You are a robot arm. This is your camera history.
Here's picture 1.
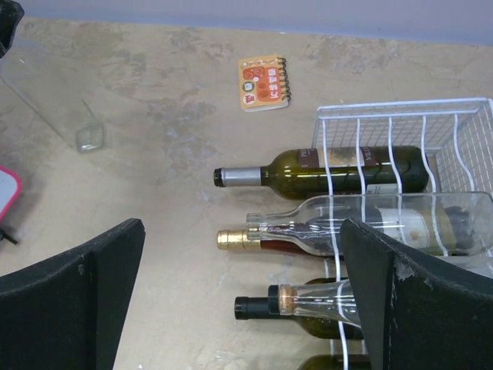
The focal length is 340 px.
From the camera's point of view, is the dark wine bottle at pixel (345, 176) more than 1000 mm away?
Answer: No
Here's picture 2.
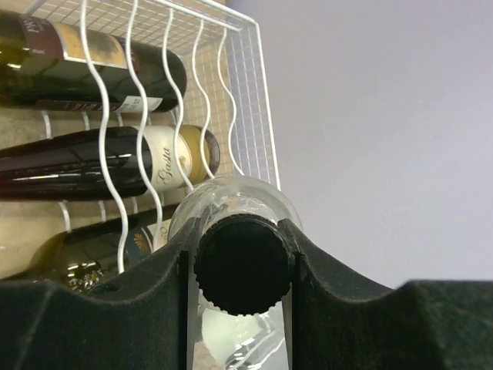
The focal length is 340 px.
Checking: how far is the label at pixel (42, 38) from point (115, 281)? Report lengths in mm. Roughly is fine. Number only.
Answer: 254
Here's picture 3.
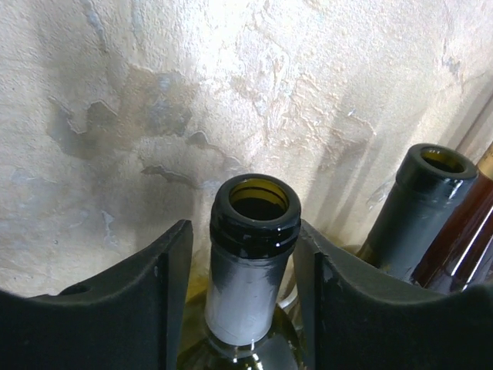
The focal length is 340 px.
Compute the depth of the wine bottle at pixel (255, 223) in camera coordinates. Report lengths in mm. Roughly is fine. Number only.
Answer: 102
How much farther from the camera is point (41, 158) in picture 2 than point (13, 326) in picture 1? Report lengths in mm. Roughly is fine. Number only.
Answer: 204
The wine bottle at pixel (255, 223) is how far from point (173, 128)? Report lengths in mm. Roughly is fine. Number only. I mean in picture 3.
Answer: 48
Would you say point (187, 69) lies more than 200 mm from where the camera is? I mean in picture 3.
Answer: No
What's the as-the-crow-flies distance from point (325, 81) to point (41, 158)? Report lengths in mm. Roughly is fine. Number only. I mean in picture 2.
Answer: 403
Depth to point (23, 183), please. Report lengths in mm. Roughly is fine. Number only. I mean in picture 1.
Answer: 578
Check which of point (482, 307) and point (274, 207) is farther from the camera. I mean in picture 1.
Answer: point (274, 207)
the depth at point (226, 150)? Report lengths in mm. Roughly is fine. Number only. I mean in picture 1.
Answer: 563
